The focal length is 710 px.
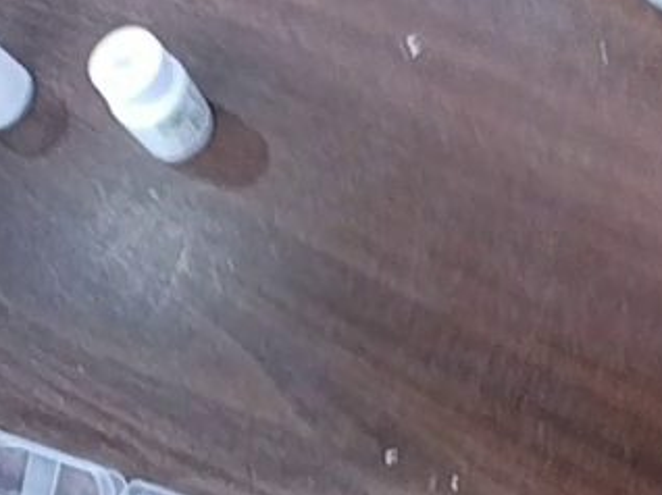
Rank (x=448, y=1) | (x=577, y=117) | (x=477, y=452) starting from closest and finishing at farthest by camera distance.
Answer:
1. (x=477, y=452)
2. (x=577, y=117)
3. (x=448, y=1)

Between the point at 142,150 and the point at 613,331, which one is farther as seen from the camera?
the point at 142,150

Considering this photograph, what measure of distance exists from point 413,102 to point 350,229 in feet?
0.176

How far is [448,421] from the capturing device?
21.8cm

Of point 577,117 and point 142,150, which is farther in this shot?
point 142,150

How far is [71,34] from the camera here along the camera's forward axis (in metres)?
0.300

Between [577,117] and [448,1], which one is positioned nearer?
[577,117]

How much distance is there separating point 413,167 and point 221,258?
7.5cm

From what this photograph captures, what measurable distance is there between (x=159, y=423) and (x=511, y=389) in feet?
0.394

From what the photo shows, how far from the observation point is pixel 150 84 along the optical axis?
22.4 centimetres

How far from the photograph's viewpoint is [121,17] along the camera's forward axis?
29.7 centimetres

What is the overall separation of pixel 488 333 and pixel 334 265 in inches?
2.25

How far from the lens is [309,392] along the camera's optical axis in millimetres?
230

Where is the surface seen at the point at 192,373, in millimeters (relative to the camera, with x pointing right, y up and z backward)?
(-48, -43, -239)

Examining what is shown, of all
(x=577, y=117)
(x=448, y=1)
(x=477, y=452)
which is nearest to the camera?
(x=477, y=452)

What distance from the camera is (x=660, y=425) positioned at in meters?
0.204

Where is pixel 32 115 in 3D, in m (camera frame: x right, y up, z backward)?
(-0.132, 0.059, -0.290)

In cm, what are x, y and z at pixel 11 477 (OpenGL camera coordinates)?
(-11.6, -8.0, -22.7)

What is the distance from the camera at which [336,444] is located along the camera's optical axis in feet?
0.731

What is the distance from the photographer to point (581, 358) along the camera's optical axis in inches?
8.50

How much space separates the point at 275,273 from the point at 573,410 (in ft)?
0.362

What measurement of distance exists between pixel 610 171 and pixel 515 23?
7.1 centimetres

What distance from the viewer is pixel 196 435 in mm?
232
